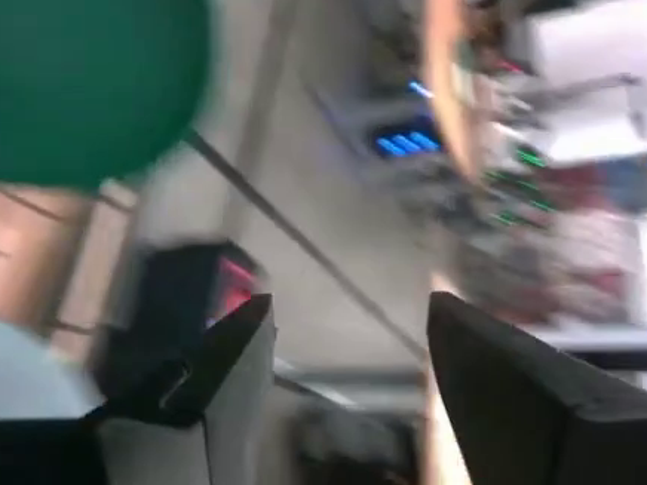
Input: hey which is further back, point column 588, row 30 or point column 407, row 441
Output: point column 588, row 30
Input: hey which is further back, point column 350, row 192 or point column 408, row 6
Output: point column 408, row 6
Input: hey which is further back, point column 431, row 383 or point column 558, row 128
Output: point column 558, row 128
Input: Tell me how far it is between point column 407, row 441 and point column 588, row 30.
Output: 3.18 m
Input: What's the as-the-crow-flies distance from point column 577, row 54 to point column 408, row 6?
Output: 1.29 m
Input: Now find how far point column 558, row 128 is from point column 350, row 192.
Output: 1.82 m
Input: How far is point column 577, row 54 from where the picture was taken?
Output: 3.51 m
